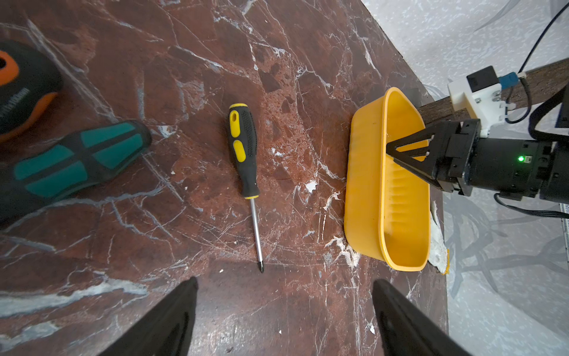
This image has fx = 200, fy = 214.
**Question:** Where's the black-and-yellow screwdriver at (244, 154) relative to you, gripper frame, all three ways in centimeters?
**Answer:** left 3.5, up 2.2, forward 11.1

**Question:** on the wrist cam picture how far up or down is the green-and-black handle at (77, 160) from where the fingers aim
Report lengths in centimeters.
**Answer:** up 4.6

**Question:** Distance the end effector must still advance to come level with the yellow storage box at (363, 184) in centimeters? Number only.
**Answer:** 17.7

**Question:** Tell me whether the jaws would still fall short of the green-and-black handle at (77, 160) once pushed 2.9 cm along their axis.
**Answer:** Yes

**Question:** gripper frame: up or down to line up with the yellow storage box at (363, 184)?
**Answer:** down

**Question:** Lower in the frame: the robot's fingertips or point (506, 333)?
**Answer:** Point (506, 333)

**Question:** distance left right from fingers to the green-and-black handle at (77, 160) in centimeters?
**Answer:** left 11.4

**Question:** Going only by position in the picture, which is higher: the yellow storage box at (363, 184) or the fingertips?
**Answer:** The yellow storage box at (363, 184)

